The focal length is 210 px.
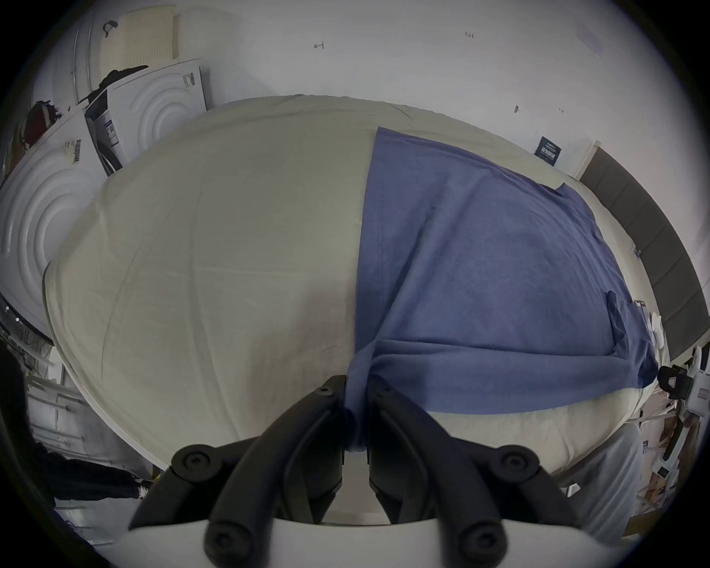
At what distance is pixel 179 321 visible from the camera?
0.445ft

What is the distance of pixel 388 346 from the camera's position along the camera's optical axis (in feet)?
0.486

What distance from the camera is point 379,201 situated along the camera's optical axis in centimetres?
22.7

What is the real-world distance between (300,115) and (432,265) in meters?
0.523

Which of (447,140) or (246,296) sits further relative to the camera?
(447,140)

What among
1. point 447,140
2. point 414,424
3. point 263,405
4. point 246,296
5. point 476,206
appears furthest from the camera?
point 447,140

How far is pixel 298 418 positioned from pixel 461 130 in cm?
79.2

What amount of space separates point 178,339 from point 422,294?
20.9cm

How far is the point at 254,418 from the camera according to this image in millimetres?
111

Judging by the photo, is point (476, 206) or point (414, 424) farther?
point (476, 206)

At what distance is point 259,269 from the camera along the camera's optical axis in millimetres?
168

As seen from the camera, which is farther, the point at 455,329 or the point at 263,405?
the point at 455,329

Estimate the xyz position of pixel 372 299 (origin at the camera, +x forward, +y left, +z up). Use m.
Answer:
(0.170, -0.014, -0.012)

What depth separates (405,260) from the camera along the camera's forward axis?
7.62 inches

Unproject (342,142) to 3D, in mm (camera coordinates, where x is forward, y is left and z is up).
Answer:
(316, 22, 247)

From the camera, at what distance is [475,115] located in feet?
2.346

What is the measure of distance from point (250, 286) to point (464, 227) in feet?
0.778

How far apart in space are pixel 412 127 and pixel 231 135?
42.5 cm

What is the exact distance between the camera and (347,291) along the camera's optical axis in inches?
6.52

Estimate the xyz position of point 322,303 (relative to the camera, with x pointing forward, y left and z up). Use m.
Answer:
(0.158, 0.024, -0.015)

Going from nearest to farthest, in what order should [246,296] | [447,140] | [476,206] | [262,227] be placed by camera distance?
[246,296] → [262,227] → [476,206] → [447,140]

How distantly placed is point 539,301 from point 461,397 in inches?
6.12

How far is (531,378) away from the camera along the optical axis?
136mm
